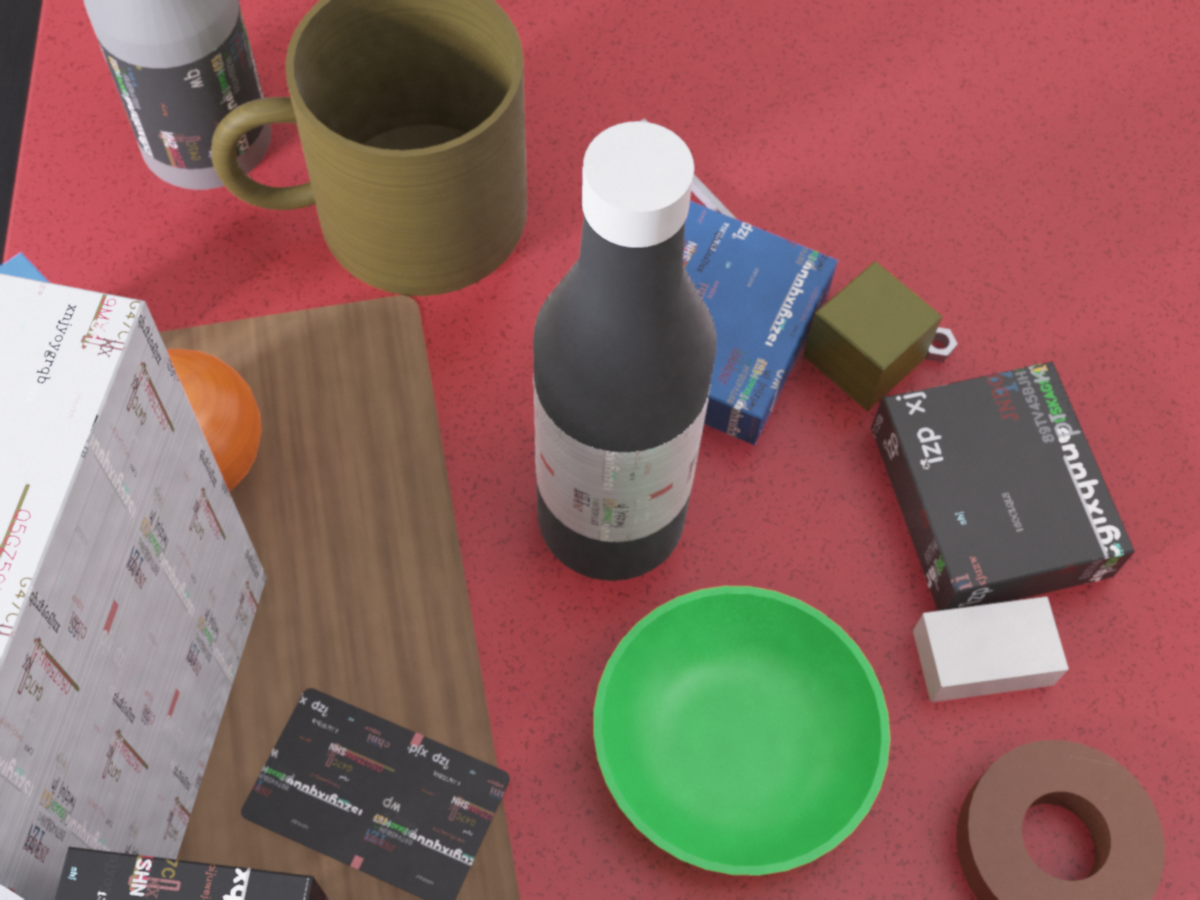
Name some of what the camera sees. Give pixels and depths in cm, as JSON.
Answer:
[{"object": "nut", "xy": [947, 341], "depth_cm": 67.2}, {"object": "bottle", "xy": [623, 365], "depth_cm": 48.4}]

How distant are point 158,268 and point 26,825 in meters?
0.318

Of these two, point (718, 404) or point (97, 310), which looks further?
point (718, 404)

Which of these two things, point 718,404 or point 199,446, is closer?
point 199,446

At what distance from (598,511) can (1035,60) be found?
34.4 centimetres

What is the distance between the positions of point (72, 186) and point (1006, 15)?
17.48 inches

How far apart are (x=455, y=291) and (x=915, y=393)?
20.1cm

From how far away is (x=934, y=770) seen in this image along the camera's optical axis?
1.944 ft

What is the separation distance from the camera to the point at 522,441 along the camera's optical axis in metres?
0.650

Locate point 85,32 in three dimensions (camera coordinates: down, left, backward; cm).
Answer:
(-19.6, 24.2, -73.9)

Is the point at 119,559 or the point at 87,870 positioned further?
the point at 119,559

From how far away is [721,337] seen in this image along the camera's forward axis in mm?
645

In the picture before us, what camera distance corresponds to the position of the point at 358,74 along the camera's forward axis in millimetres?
671

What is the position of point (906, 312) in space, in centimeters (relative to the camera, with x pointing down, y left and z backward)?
(-5.6, -12.4, -63.9)

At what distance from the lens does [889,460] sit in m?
0.640

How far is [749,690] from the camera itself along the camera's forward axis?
0.600 metres

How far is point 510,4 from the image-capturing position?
2.471ft

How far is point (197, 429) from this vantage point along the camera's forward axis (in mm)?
500
